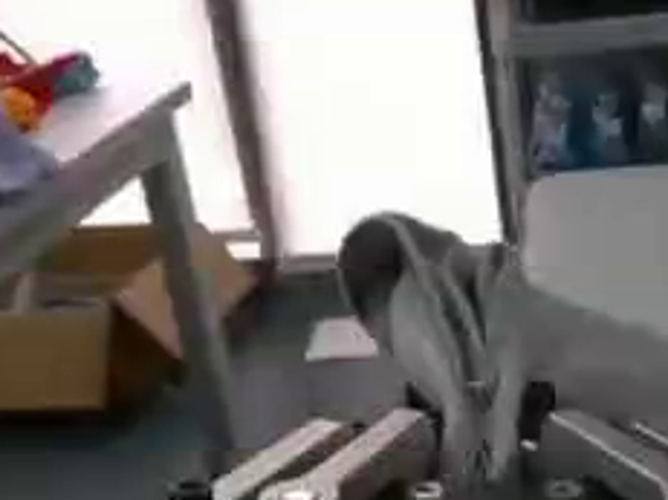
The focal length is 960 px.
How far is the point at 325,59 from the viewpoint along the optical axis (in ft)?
6.774

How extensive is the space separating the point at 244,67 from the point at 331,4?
239mm

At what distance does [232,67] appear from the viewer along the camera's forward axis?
2087 mm

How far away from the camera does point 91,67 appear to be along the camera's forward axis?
3.755 feet

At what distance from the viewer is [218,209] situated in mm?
2310

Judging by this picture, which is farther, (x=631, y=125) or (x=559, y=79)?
(x=559, y=79)

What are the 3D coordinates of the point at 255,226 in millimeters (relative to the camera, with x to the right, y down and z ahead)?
(-177, -58, 2262)

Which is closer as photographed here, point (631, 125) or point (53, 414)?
point (631, 125)

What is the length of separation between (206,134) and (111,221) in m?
0.358

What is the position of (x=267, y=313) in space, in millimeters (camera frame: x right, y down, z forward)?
(-143, 138, 2174)

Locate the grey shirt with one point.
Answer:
(432, 313)

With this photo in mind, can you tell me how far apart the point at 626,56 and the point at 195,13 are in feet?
3.339

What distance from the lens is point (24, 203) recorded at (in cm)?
78.3

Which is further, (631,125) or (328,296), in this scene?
(328,296)

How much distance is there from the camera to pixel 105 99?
1047mm

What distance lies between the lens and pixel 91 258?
7.568 feet

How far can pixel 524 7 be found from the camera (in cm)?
132.7

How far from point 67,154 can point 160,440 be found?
1077mm
